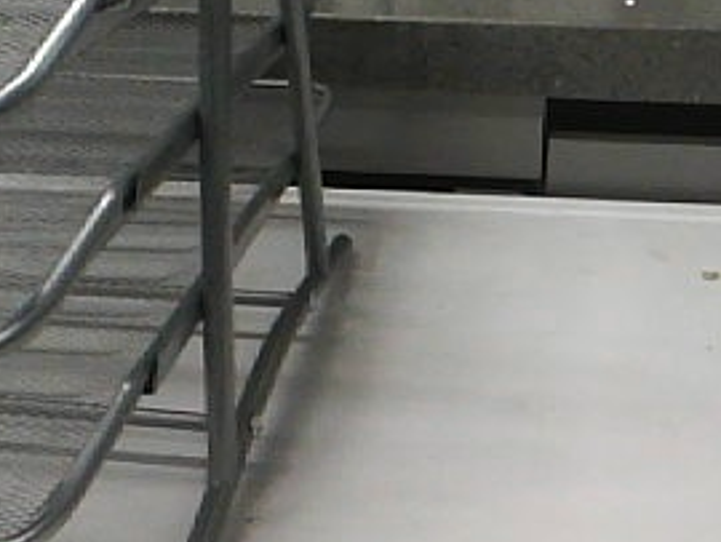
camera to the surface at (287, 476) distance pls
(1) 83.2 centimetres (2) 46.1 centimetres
(2) 46.1 centimetres
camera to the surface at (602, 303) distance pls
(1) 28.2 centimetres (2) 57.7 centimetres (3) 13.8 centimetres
(2) 57.7 centimetres
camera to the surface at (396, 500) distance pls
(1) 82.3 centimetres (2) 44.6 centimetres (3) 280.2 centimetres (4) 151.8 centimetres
(2) 44.6 centimetres
